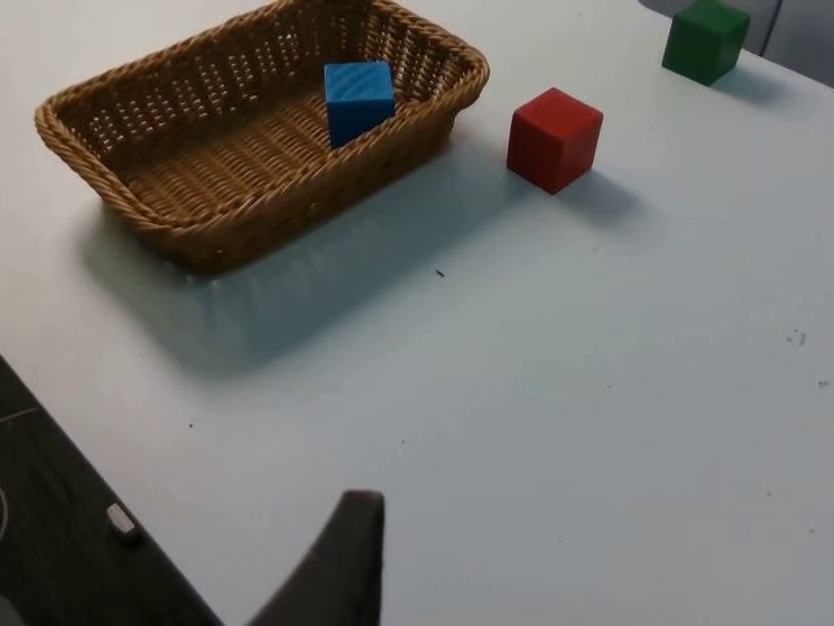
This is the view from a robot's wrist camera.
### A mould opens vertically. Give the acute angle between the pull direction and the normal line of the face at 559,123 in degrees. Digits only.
0

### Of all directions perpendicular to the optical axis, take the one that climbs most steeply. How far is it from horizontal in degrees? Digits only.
43

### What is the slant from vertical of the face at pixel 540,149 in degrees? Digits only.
1

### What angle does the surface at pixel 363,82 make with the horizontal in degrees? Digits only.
2

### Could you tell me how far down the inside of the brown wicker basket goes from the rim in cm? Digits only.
5.9

